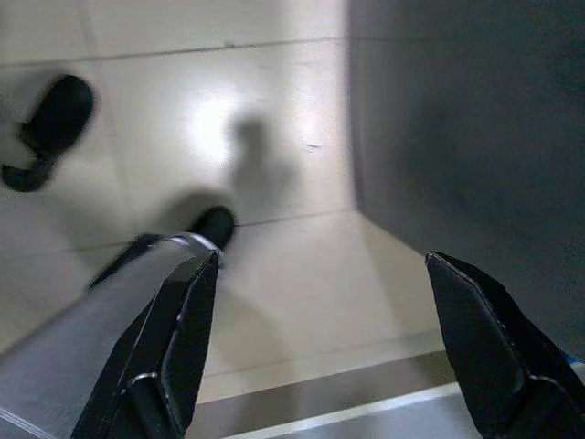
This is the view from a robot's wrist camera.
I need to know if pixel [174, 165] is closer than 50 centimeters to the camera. No.
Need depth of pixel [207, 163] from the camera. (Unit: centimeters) Roughly 61.7 centimeters.
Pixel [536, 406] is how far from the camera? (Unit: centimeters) Roughly 7.0 centimeters.
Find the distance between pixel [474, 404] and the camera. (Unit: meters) Roughly 0.087 meters.
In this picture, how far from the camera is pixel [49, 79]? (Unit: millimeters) Roughly 547 millimeters.
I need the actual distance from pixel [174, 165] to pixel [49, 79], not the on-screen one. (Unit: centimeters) Roughly 21.3 centimeters.
